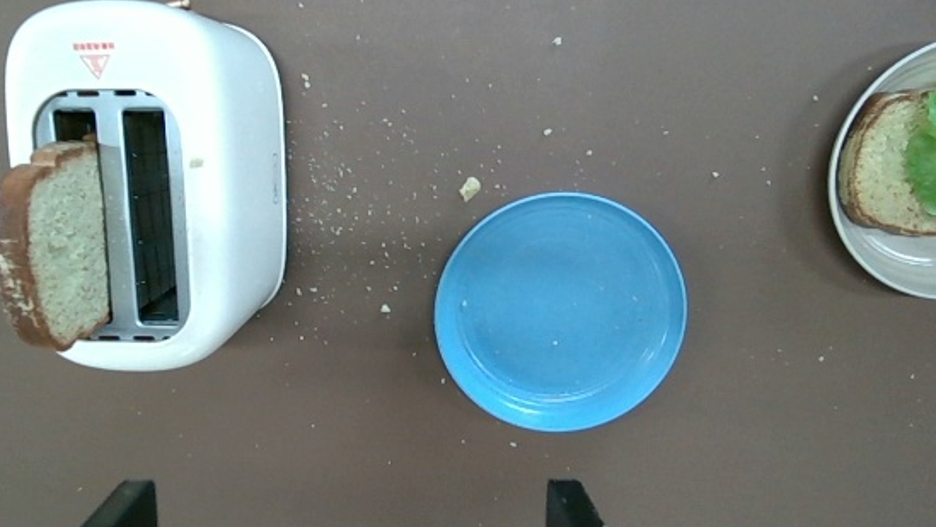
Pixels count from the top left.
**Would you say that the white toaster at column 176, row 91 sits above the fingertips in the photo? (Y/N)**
Y.

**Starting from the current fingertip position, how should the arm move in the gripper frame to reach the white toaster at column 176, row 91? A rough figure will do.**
113 mm left, 129 mm up and 216 mm forward to reach the white toaster.

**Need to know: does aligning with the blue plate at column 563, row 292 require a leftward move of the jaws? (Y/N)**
N

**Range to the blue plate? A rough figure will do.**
Somewhere near 538 mm.

